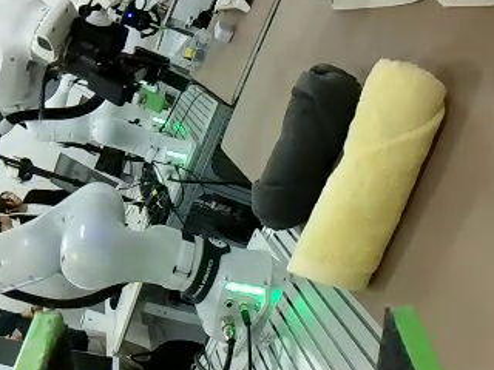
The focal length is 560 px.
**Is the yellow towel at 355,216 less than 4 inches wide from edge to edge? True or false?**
True

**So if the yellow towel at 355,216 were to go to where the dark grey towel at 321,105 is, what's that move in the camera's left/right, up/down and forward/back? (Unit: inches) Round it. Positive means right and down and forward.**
+0, -5, +6

